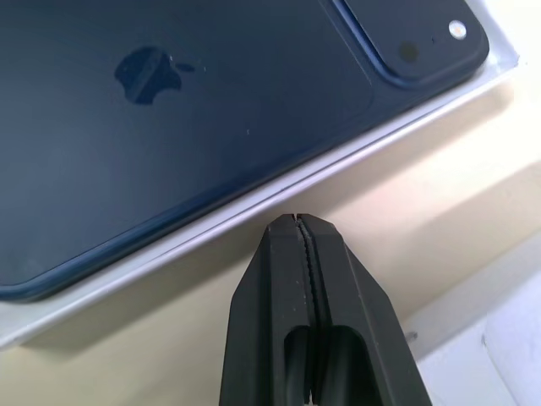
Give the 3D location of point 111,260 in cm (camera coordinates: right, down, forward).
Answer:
(-3.7, 1.4, 7.9)

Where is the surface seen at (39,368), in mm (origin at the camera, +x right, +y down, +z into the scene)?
(-61, 44, 88)

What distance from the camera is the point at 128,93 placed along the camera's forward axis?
85mm

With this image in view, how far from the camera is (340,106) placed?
91 millimetres

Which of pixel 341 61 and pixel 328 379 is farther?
pixel 341 61

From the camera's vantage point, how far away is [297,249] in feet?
0.24

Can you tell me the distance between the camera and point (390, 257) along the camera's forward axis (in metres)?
0.11

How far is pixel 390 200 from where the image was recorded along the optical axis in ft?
0.35

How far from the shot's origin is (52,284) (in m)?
0.08

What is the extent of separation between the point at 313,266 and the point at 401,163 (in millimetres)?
57

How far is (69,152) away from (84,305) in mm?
38

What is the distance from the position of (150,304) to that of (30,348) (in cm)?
3.2

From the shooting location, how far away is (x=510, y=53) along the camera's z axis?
0.11 metres

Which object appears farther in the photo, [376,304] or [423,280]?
[423,280]

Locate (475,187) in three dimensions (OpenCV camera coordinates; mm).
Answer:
(74, -5, 117)

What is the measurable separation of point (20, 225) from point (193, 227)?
0.131 feet

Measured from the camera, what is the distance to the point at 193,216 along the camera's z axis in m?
0.08

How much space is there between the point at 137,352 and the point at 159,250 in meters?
0.03

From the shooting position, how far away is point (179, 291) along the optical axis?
93 millimetres

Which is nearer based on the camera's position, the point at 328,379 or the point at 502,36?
the point at 328,379

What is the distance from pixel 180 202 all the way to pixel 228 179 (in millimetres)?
13
